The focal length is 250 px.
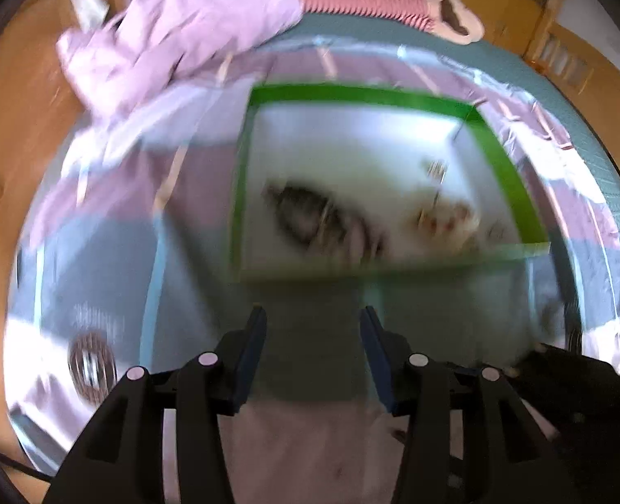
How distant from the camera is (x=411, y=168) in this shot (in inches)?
10.45

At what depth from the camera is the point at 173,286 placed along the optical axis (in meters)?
0.20

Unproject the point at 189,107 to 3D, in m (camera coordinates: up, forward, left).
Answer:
(0.215, 0.300, 0.181)

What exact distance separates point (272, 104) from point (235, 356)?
0.837 feet

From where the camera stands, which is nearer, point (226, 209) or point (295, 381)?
point (295, 381)

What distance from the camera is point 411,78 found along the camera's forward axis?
0.37 m

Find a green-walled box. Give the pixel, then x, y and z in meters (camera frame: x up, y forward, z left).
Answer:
(369, 94), at (0.173, 0.233, -0.065)

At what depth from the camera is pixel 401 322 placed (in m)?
0.20

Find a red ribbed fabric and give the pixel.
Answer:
(365, 3)

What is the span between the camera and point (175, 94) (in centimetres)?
29.3

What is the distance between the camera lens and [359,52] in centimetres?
40.0

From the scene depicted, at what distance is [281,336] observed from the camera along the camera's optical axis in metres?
0.19

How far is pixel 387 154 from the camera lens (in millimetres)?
272

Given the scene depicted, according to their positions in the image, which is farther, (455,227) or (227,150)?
(227,150)

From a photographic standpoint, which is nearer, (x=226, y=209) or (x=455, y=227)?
(x=455, y=227)

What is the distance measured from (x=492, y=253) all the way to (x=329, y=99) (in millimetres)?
222

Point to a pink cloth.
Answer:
(181, 41)

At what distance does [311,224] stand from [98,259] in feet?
0.79

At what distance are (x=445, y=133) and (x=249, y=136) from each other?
255 millimetres

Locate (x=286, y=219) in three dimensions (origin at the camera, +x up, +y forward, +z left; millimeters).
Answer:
(30, 230, 22)
